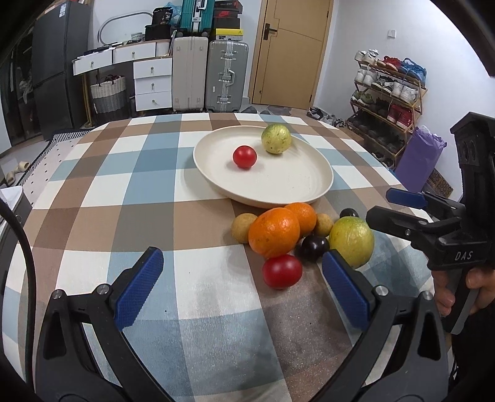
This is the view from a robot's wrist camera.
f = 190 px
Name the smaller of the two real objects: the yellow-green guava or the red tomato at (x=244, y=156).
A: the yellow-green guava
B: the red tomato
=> B
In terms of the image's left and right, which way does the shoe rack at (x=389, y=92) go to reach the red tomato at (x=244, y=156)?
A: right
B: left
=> B
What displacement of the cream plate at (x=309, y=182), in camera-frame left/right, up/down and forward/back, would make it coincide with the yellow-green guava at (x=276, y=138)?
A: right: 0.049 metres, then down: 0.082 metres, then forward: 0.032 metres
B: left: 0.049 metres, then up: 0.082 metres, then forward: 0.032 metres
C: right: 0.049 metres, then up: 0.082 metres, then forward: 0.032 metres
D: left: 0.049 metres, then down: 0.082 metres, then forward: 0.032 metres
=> B
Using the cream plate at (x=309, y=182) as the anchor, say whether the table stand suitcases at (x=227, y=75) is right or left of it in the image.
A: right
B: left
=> B
